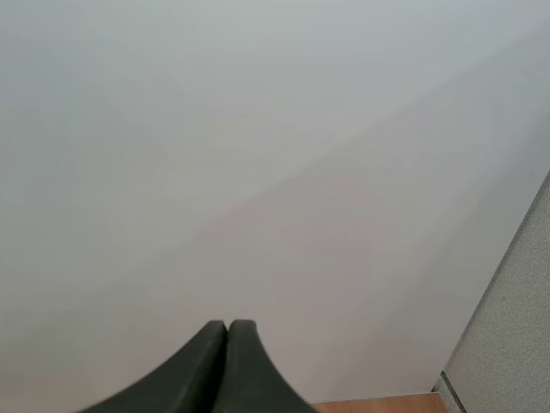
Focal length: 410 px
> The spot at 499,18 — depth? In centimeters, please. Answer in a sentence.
The camera is separated from the spot at 499,18 by 37 centimeters.
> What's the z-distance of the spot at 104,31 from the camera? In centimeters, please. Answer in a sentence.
The distance from the camera to the spot at 104,31 is 32 centimeters.
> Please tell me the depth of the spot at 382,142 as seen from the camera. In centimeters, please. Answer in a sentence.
From the viewpoint of this photo, the spot at 382,142 is 42 centimeters away.
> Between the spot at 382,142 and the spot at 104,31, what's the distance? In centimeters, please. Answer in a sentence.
The straight-line distance between the spot at 382,142 and the spot at 104,31 is 27 centimeters.
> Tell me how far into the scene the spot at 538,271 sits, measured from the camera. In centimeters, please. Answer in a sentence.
The distance between the lens and the spot at 538,271 is 49 centimeters.
